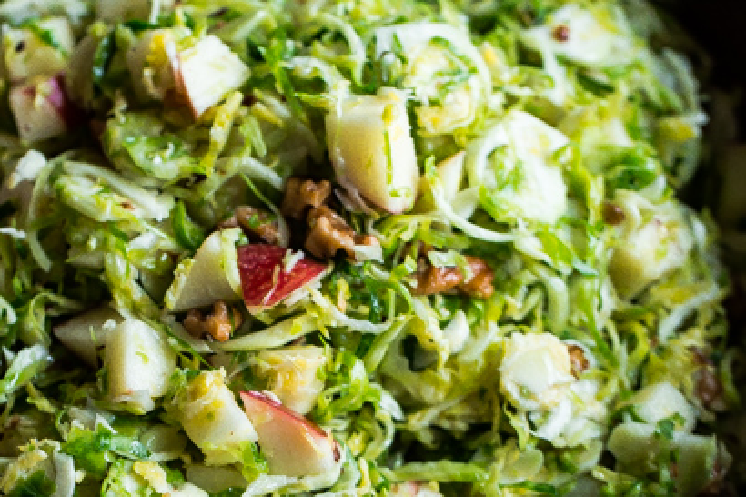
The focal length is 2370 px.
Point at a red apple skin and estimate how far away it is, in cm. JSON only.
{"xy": [288, 437], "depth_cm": 37.8}
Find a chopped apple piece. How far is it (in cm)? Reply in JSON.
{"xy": [373, 150], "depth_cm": 39.2}
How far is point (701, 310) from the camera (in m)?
0.422
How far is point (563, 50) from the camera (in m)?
0.440
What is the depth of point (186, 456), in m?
0.383
